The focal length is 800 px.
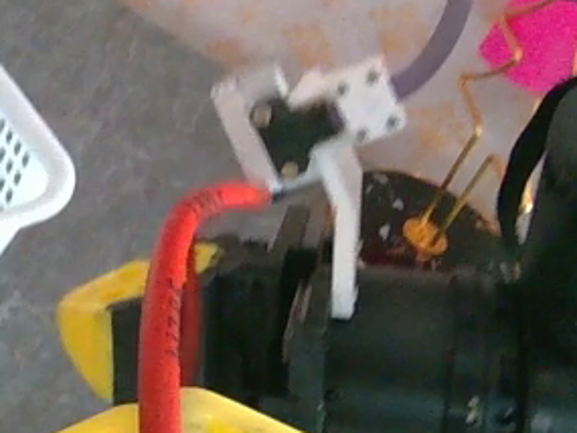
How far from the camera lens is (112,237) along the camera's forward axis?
1.796ft

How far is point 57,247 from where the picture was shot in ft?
1.715

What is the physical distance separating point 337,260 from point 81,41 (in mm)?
529

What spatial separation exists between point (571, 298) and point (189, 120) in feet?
1.611

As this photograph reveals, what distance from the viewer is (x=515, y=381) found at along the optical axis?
0.250m

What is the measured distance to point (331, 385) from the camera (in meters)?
0.251

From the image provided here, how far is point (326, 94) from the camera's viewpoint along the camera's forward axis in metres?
0.227

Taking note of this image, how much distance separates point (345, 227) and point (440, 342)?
0.045 meters

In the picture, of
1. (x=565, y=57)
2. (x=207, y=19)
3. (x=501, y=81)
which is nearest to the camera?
(x=565, y=57)

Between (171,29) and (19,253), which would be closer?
(19,253)

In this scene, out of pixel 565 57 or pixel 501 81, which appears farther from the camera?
pixel 501 81

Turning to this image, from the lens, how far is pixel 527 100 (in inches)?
26.44

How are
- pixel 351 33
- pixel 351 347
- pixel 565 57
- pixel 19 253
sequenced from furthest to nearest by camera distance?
1. pixel 351 33
2. pixel 565 57
3. pixel 19 253
4. pixel 351 347

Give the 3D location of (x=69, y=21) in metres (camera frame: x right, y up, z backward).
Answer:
(-0.205, 0.183, -0.715)

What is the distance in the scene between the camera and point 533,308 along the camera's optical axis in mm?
236

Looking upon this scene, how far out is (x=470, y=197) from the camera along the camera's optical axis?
2.459 ft

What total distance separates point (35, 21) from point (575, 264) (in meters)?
0.600

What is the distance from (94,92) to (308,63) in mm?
227

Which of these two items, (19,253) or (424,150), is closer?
(19,253)

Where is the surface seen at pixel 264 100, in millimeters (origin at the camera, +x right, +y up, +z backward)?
(-7, 34, -232)

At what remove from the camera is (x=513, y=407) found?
249 mm

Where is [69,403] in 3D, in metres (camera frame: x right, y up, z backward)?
(-0.124, -0.106, -0.448)

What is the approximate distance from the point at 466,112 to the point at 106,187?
1.081ft
